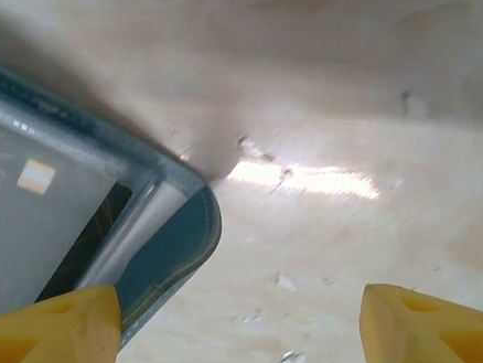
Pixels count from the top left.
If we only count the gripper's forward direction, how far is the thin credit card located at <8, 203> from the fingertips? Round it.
5 cm
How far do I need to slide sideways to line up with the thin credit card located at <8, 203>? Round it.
8 cm to the left
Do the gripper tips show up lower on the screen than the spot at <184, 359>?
no
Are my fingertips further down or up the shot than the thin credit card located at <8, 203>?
down
